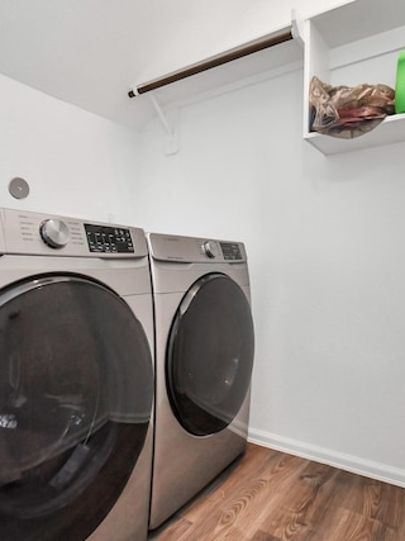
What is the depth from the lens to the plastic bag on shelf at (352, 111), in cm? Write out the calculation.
Opposite edges: (308, 107), (395, 107)
Real size across the view: about 31.3 cm
Apparent size = 395 - 308 = 87 px
Focal length: about 370 px
Depth = focal length * real size / apparent size = 370 * 31.3 / 87 = 133.1 cm
